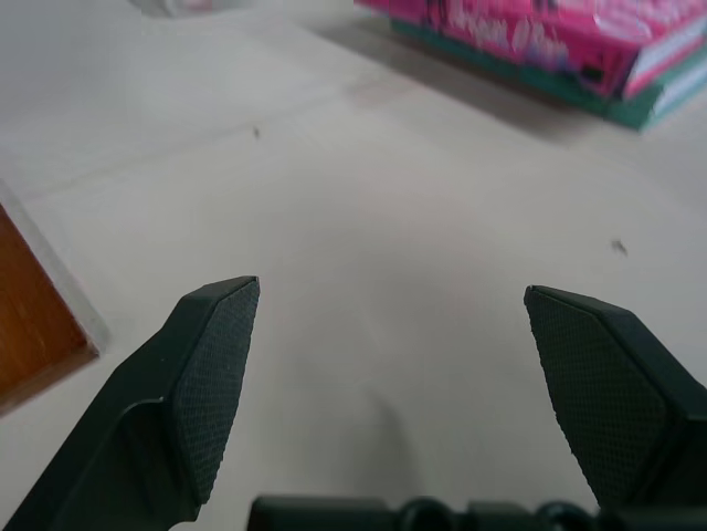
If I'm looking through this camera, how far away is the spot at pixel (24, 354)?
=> 15.2 centimetres
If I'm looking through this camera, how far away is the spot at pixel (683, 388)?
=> 6.1 centimetres
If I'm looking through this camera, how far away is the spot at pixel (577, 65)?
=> 25.9 centimetres
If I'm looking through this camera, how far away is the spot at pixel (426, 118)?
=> 26.5 centimetres
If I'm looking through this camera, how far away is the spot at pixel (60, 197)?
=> 21.8 centimetres
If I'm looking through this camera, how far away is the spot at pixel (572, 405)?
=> 8.2 centimetres
